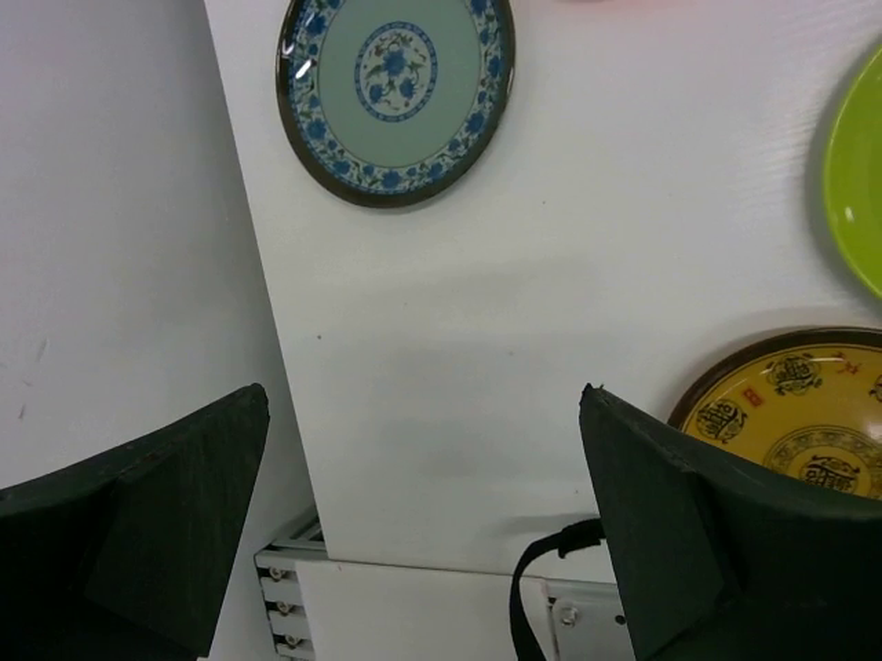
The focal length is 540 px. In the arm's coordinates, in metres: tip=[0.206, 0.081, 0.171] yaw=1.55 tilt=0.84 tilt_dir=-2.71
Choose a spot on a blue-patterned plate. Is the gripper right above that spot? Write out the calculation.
Blue-patterned plate: pixel (394, 97)
Where the gripper would land: (564, 326)
Offset right in the picture ≈ -0.099 m
Offset up in the picture ≈ 0.130 m
Picture right, in the arm's axes = (cos(yaw), sin(yaw)) = (cos(1.55), sin(1.55)) = (0.021, 1.000)
Picture up, in the arm's axes = (-sin(yaw), cos(yaw)) = (-1.000, 0.021)
Move = offset right × picture right + offset up × picture up = -0.099 × (0.021, 1.000) + 0.130 × (-1.000, 0.021) = (-0.132, -0.096) m
Target = tip + move = (0.206, 0.081) + (-0.132, -0.096) = (0.074, -0.015) m
Length of the move = √((-0.132)² + (-0.096)²) = 0.163 m
Lined up (within 0.02 m)? 0.163 ≥ 0.02, so no
